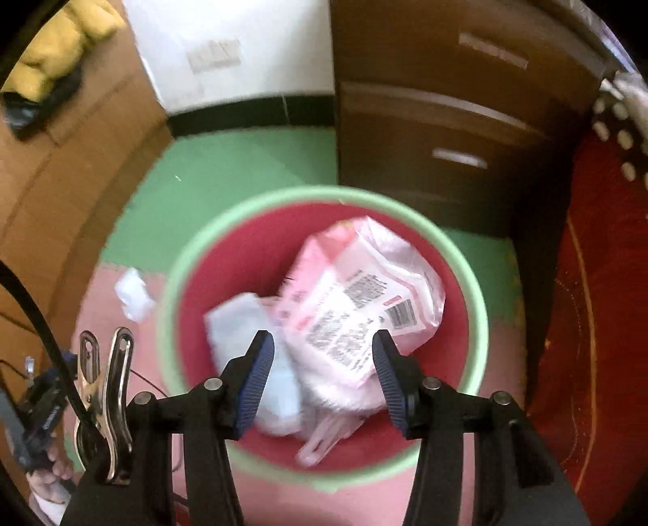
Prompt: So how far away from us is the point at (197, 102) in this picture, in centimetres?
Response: 61.2 cm

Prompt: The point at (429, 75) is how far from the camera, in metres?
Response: 0.214 m

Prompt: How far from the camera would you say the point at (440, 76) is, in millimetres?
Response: 209 mm

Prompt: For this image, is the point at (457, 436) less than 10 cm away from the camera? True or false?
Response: true

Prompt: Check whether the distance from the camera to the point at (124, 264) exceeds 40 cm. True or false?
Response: true

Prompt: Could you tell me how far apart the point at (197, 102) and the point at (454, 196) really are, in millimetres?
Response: 821 mm

